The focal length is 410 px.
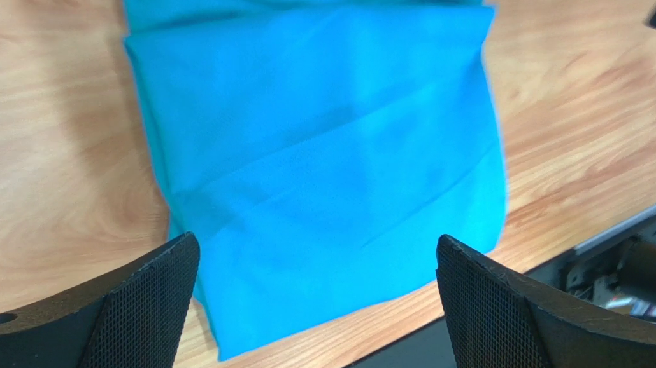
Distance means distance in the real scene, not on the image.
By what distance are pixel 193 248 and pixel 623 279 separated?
46.6cm

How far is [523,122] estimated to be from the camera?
34.2 cm

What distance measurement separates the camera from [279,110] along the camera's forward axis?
21.8 cm

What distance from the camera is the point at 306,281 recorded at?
0.244 m

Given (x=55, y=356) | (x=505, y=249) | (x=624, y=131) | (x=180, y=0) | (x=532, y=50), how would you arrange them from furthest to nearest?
1. (x=624, y=131)
2. (x=505, y=249)
3. (x=532, y=50)
4. (x=180, y=0)
5. (x=55, y=356)

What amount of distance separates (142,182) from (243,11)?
10.3 cm

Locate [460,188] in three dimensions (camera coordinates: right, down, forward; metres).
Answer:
(0.088, 0.003, 0.278)

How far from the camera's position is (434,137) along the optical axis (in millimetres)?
268

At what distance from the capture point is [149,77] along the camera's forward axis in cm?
18.3

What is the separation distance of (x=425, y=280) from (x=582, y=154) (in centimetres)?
22.2

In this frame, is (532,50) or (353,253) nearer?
(353,253)

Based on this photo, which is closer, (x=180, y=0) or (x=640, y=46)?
(x=180, y=0)

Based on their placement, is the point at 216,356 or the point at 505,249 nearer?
the point at 216,356

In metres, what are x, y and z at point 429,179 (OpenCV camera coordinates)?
(0.065, -0.003, 0.268)

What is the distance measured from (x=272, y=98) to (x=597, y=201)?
0.367m

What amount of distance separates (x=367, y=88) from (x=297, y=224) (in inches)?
3.46

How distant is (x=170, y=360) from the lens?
12.0 centimetres

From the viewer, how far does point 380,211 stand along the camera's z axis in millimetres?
255

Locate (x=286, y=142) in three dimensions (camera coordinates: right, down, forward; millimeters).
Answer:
(-22, -22, 223)

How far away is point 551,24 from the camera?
33.1 cm

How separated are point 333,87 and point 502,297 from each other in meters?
0.160

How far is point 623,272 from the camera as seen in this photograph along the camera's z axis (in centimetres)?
43.1

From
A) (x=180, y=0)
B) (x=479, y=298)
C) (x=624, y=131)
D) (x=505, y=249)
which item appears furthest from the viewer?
(x=624, y=131)
